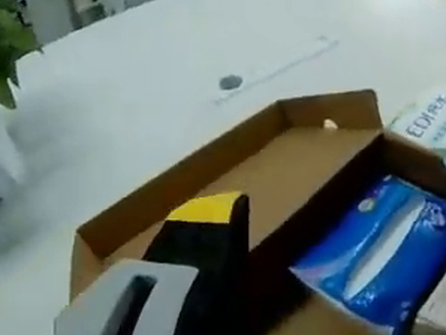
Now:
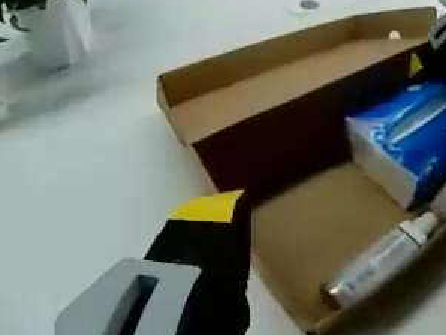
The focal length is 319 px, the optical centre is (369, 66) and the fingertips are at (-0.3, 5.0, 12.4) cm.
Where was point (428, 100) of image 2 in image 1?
[388, 219]
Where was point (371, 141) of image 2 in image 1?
[329, 297]
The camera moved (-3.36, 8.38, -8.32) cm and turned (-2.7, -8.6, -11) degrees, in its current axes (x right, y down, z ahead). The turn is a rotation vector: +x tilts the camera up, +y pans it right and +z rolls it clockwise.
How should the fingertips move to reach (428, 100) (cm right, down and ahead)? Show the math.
Same point in image 1: (388, 219)
Lens distortion: too large to triangulate
Estimated depth ~ 32.1 cm
Right of the camera ~ 6.0 cm
Down from the camera ~ 3.6 cm
Offset = (right, down, depth) - fingertips = (6.0, 3.6, 32.1) - (-0.3, 5.0, 12.4) = (6.3, -1.4, 19.7) cm
Is that point where the fingertips would close? no
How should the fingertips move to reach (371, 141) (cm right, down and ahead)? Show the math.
Same point in image 1: (329, 297)
Lens distortion: too large to triangulate
Estimated depth ~ 28.3 cm
Right of the camera = (x - centre x) * depth / focal length = (371 - 369) * 28.3 / 319 = 0.2 cm
Down from the camera = (y - centre y) * depth / focal length = (141 - 66) * 28.3 / 319 = 6.7 cm
Offset = (right, down, depth) - fingertips = (0.2, 6.7, 28.3) - (-0.3, 5.0, 12.4) = (0.5, 1.7, 15.9) cm
Is that point where the fingertips would close? no
